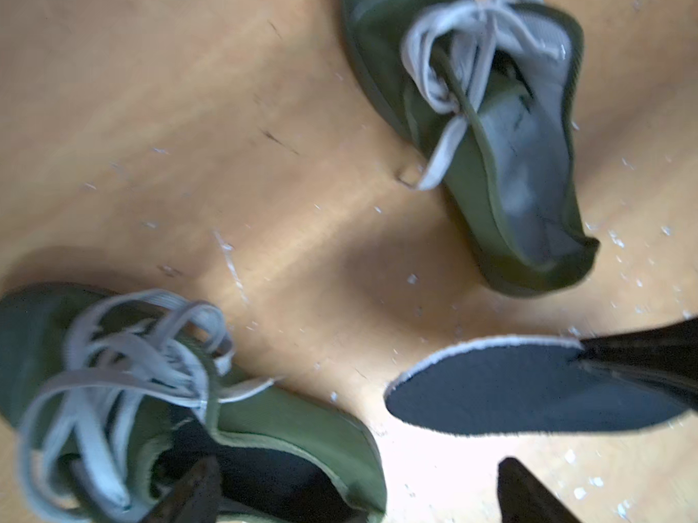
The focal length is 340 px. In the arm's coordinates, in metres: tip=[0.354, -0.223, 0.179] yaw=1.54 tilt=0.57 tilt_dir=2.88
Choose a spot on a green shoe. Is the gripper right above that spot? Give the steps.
Green shoe: at (125, 404)
Spot straight below the gripper: (316, 368)
Gap right in the picture ≈ -0.090 m
Gap up in the picture ≈ 0.003 m
Picture right, in the arm's axes = (cos(yaw), sin(yaw)) = (cos(1.54), sin(1.54)) = (0.031, 1.000)
Picture up, in the arm's axes = (-sin(yaw), cos(yaw)) = (-1.000, 0.031)
Move = gap right × picture right + gap up × picture up = -0.090 × (0.031, 1.000) + 0.003 × (-1.000, 0.031) = (-0.006, -0.090) m
Target = tip + move = (0.354, -0.223) + (-0.006, -0.090) = (0.348, -0.313) m
Length of the move = √((-0.006)² + (-0.090)²) = 0.090 m
Lined up (within 0.02 m)? 0.090 ≥ 0.02, so no
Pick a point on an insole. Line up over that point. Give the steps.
Insole: at (528, 379)
Spot straight below the gripper: (316, 368)
Gap right in the picture ≈ 0.098 m
Gap up in the picture ≈ 0.009 m, after correcting for the viewing angle (in raw pixels, the point is below the landing spot)
Picture right, in the arm's axes = (cos(yaw), sin(yaw)) = (cos(1.54), sin(1.54)) = (0.031, 1.000)
Picture up, in the arm's axes = (-sin(yaw), cos(yaw)) = (-1.000, 0.031)
Move = gap right × picture right + gap up × picture up = 0.098 × (0.031, 1.000) + 0.009 × (-1.000, 0.031) = (-0.006, 0.098) m
Target = tip + move = (0.354, -0.223) + (-0.006, 0.098) = (0.348, -0.125) m
Length of the move = √((-0.006)² + 0.098²) = 0.098 m
Lined up already (within 0.02 m)? 0.098 ≥ 0.02, so no
